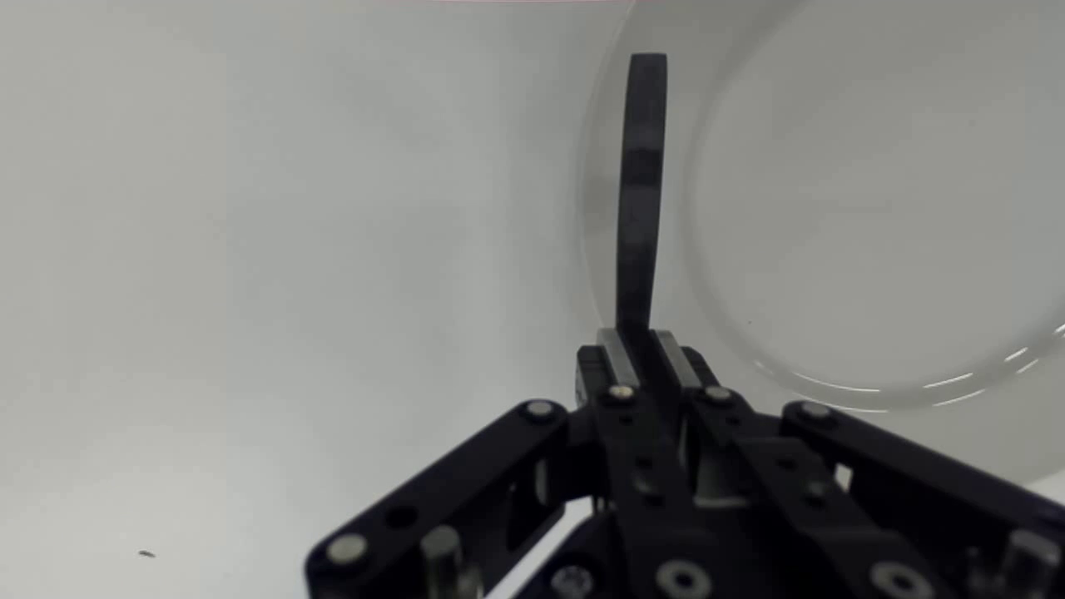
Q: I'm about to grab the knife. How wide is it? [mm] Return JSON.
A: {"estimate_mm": 12}
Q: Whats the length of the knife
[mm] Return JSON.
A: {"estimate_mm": 79}
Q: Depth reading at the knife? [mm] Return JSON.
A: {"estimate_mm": 159}
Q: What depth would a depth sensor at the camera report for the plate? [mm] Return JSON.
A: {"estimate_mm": 213}
